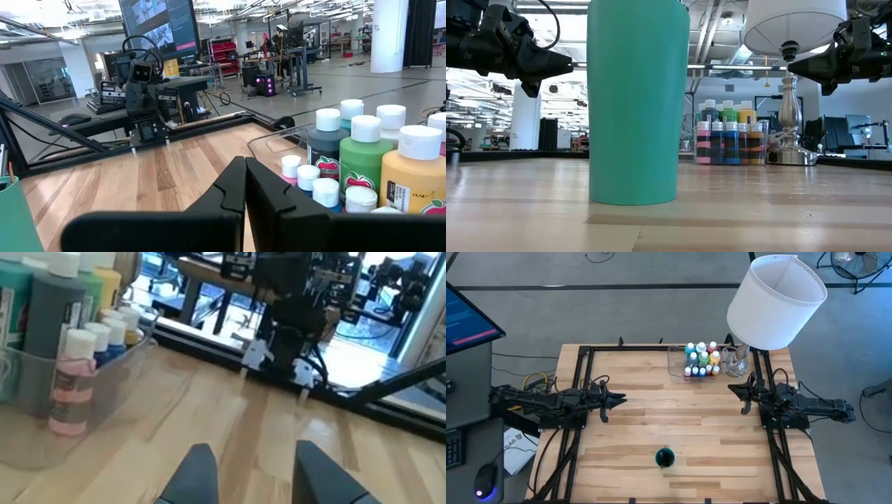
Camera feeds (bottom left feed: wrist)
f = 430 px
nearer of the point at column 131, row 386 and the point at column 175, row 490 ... the point at column 175, row 490
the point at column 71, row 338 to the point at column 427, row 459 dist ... 52.6 cm
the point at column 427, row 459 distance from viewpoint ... 63.9 cm
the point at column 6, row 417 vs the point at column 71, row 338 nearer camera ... the point at column 6, row 417
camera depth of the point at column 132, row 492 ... 36.9 cm
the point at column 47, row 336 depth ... 40.7 cm
